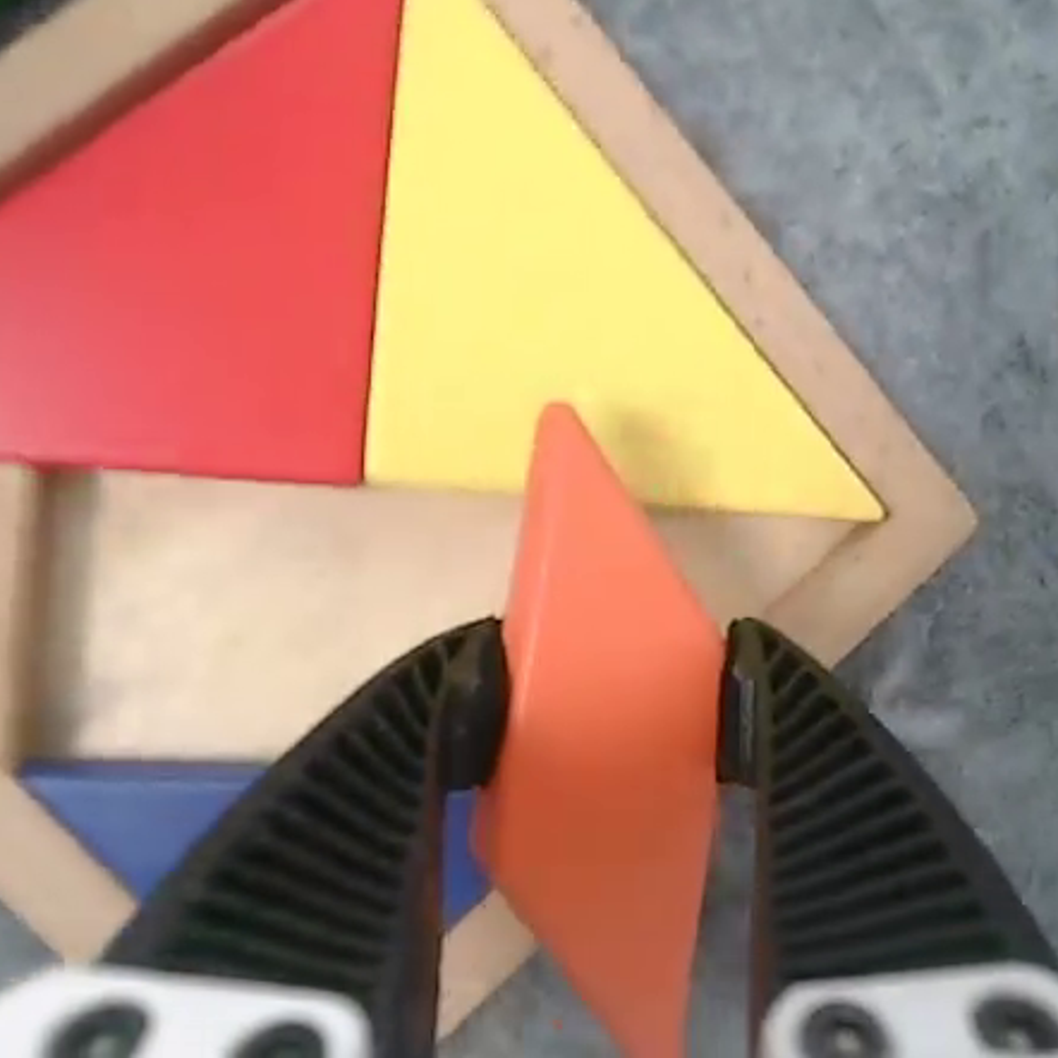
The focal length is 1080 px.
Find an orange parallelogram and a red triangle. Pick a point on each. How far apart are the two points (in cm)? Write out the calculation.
Orange parallelogram: at (592, 630), depth ~ 12.0 cm
Red triangle: at (183, 317), depth ~ 12.7 cm
Difference across the image ~ 6.0 cm
Depth difference = 12.7 - 12.0 = 0.7 cm
Straight-line distance = sqrt(difference across the image**2 + depth difference**2) = sqrt(6.0**2 + 0.7**2) = 6.0 cm
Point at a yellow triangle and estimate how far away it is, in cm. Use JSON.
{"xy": [532, 317], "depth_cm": 13.7}
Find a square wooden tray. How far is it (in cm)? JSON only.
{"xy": [879, 542], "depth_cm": 14.6}
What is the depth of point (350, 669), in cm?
13.8
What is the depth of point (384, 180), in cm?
13.2
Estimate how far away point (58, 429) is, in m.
0.124
